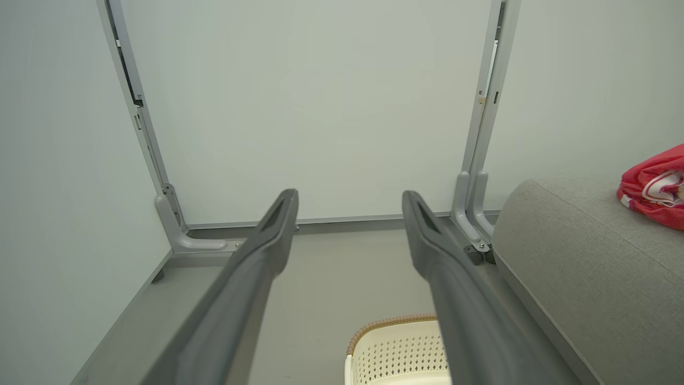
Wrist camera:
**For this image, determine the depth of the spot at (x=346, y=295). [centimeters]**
71.8 cm

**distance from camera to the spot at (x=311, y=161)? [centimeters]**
82.7 cm

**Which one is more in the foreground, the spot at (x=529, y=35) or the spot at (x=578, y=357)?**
The spot at (x=578, y=357)

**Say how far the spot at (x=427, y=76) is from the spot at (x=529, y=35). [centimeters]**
31.1 cm

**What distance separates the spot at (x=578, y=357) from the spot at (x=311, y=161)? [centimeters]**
75.7 cm

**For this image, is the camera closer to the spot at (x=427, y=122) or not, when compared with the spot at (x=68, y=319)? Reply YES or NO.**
NO

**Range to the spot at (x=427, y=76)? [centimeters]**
74.9 cm

